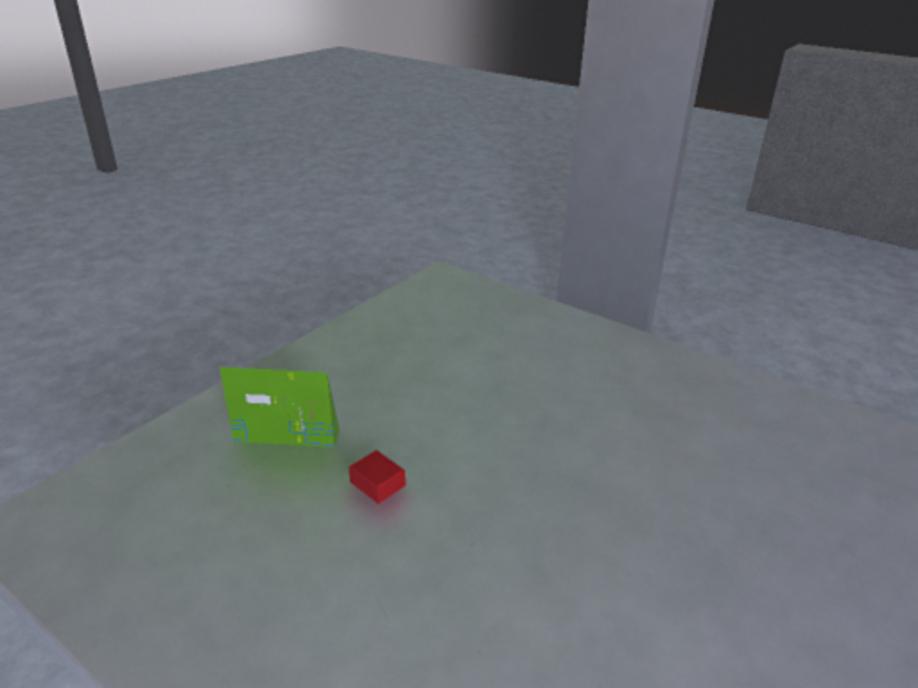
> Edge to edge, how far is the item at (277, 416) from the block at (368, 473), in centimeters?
5.1
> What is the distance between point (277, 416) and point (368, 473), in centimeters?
11.5
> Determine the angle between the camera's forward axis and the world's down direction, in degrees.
58
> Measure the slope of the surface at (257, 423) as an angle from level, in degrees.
90
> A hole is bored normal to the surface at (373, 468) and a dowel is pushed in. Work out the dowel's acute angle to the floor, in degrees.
89
